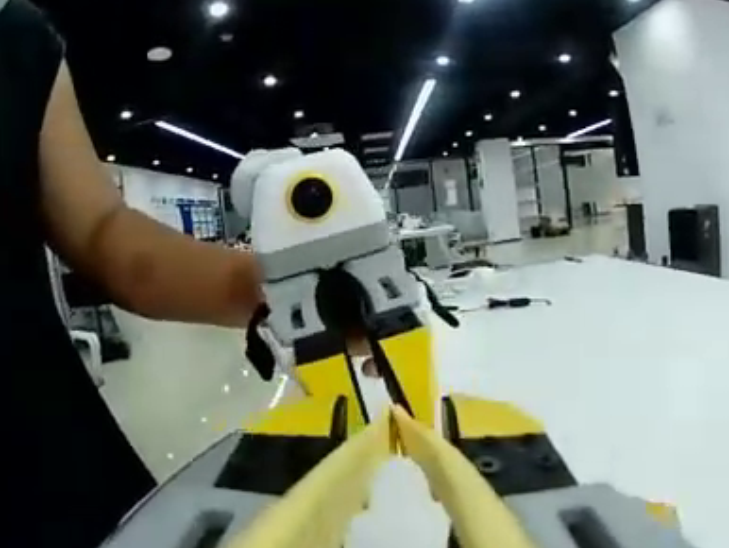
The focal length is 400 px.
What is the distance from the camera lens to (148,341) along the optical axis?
4374mm

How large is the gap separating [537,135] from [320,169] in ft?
20.54

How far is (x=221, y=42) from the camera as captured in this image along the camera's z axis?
286.0cm

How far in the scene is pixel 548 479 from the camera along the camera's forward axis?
6.6 cm

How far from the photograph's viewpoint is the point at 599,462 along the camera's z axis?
0.41 meters

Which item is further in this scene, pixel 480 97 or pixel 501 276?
pixel 480 97

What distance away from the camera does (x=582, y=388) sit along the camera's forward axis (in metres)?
0.62

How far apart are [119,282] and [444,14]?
3.25 meters

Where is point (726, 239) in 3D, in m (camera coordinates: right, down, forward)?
(2.482, -0.144, 1.897)

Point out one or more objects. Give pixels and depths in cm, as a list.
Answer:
- white pillar [697, 125]: 195.6 cm

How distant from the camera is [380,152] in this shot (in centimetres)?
565.1

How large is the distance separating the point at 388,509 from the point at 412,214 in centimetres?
587.0

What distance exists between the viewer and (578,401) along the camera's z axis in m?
0.58

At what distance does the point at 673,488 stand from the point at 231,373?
340.0cm

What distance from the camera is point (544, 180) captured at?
554.4 cm

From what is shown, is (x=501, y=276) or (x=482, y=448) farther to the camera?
(x=501, y=276)

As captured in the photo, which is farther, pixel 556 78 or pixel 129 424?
pixel 556 78

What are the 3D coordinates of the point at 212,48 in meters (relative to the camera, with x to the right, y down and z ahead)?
(-1.395, -1.929, 2.915)
